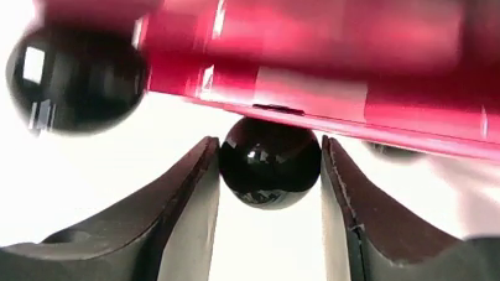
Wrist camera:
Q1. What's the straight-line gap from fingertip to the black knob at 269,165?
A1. About 1.6 centimetres.

